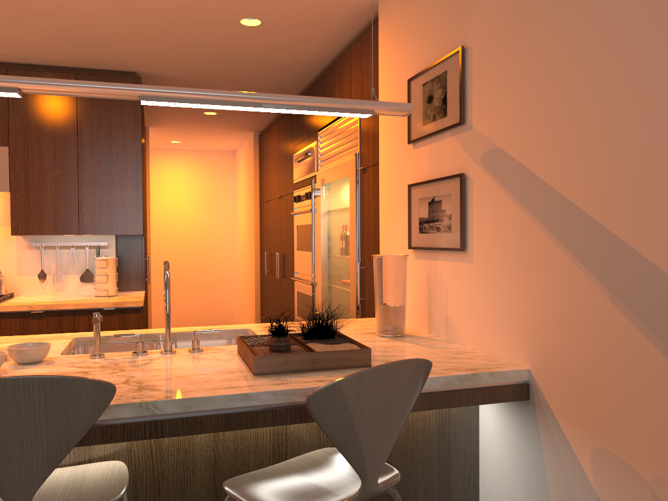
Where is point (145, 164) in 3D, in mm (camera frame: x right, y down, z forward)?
(-1881, -854, 5762)

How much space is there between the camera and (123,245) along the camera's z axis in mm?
4703

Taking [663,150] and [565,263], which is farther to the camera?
[565,263]

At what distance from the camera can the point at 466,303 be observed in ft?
7.34

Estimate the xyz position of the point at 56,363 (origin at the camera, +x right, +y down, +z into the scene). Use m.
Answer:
(-0.95, 0.39, 1.98)

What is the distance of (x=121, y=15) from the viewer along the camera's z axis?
3243 mm

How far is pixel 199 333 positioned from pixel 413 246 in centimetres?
104

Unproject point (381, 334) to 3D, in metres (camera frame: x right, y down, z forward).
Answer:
(0.20, 0.36, 2.47)

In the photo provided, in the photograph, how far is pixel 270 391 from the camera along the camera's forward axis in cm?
161

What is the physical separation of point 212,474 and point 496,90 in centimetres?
161

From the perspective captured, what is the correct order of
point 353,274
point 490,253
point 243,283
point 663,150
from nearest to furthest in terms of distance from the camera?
point 663,150, point 490,253, point 353,274, point 243,283

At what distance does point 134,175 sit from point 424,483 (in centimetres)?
319

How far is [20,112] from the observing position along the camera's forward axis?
408 centimetres

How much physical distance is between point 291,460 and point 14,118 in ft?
11.5

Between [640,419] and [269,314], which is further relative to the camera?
[269,314]

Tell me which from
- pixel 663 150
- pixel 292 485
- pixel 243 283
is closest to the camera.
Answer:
pixel 663 150

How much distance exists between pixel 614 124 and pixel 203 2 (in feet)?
7.63

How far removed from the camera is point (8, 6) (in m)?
3.10

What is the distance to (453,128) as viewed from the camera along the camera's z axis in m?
2.29

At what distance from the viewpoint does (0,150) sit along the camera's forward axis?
159 inches

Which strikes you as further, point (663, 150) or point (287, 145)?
point (287, 145)

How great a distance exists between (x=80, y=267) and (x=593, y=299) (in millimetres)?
3955

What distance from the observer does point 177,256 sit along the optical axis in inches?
320
